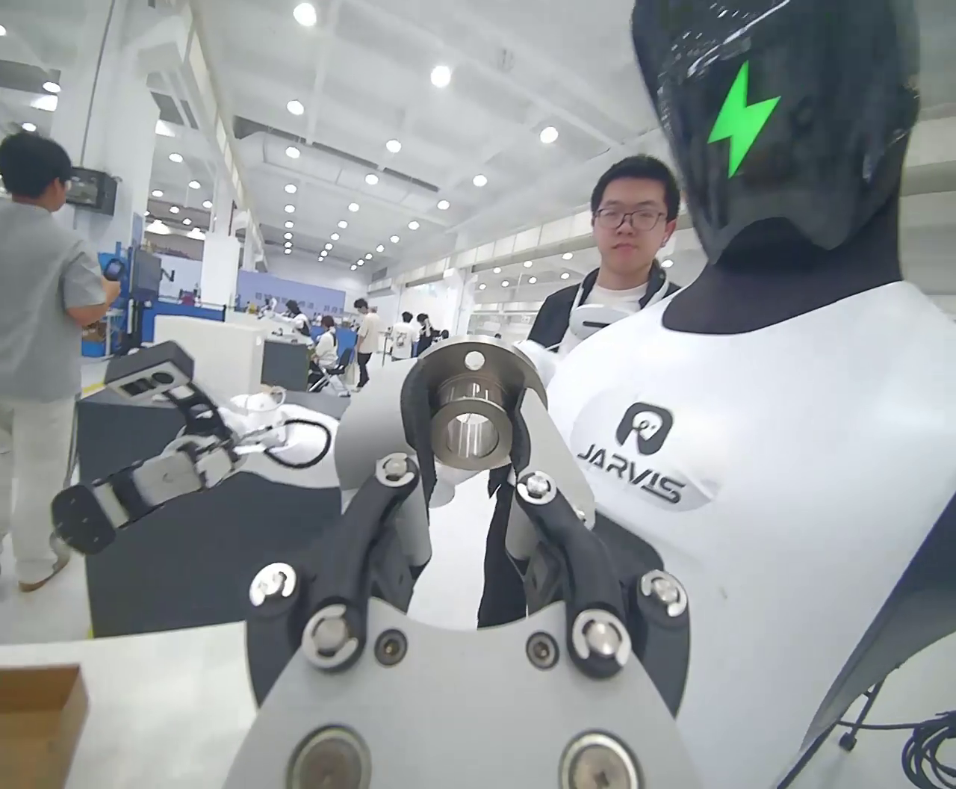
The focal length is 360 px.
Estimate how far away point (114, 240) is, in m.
4.899
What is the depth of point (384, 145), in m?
6.343
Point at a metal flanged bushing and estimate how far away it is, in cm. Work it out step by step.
Location: (476, 379)
Endpoints: (474, 336), (496, 466)
Apparent size = sqrt((496 - 474)^2 + (466 - 336)^2) = 132 px
True size: about 5.0 cm
Distance from the camera = focal length * true size / apparent size = 360 * 5.0 / 132 = 13.6 cm
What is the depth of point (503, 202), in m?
7.595
